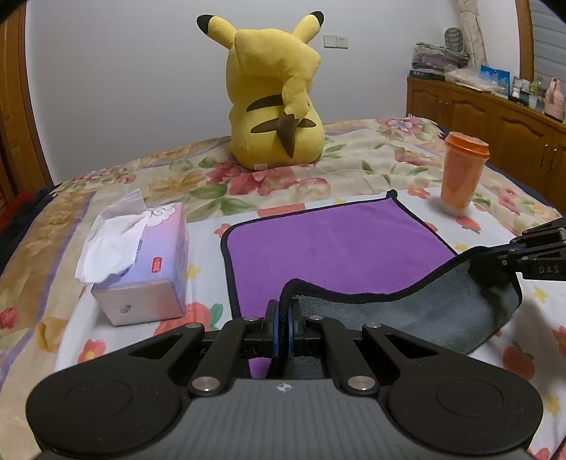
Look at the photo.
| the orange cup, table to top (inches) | 5 |
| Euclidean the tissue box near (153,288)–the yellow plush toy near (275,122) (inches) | 18 |
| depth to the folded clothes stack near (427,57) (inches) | 50 |
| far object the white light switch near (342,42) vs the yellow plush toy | white light switch |
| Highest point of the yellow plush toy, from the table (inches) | 15 |
